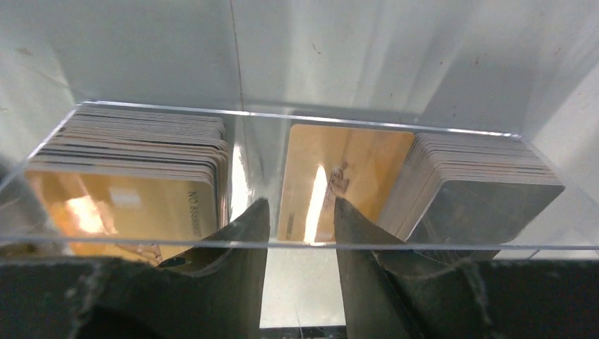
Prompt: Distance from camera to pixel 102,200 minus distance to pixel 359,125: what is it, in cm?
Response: Just about -3cm.

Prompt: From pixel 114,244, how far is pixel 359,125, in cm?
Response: Roughly 11cm.

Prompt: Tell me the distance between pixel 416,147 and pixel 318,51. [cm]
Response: It comes to 6cm.

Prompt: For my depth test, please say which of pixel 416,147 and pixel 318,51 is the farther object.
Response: pixel 416,147

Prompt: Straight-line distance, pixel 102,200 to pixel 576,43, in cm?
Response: 18cm or so.

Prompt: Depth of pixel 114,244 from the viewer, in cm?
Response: 11cm from the camera.

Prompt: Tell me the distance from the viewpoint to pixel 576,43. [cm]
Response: It's 11cm away.

